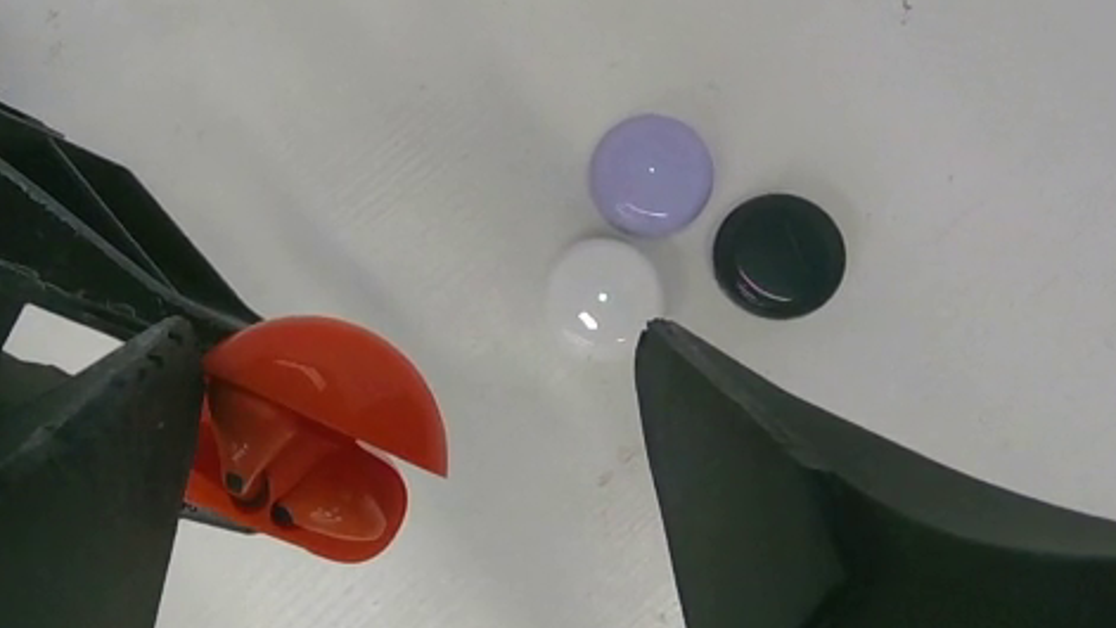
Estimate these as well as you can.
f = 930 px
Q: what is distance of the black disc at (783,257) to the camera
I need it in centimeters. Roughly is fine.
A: 35 cm
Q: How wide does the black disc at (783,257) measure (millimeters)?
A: 48 mm
